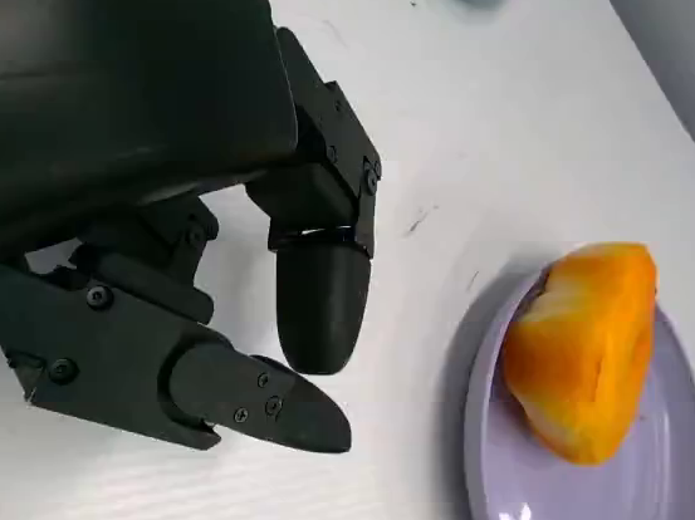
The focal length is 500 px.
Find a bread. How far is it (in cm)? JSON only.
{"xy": [576, 353], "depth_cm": 20.3}
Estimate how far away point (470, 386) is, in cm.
22.8
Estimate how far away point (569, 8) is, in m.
0.341
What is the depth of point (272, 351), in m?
0.196
